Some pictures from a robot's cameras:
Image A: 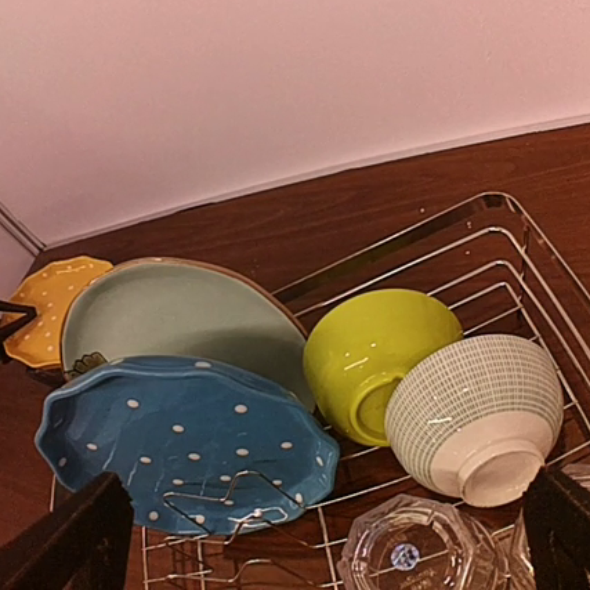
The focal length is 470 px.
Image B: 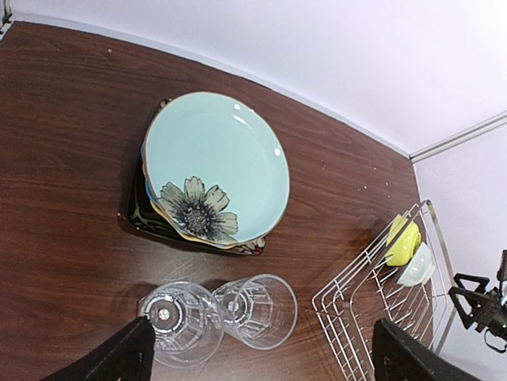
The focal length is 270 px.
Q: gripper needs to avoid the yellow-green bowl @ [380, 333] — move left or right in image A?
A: Left.
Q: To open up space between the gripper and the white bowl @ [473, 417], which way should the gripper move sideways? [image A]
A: Left.
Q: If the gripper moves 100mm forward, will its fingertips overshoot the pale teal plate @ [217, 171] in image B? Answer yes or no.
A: No.
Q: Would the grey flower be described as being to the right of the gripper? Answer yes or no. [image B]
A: No.
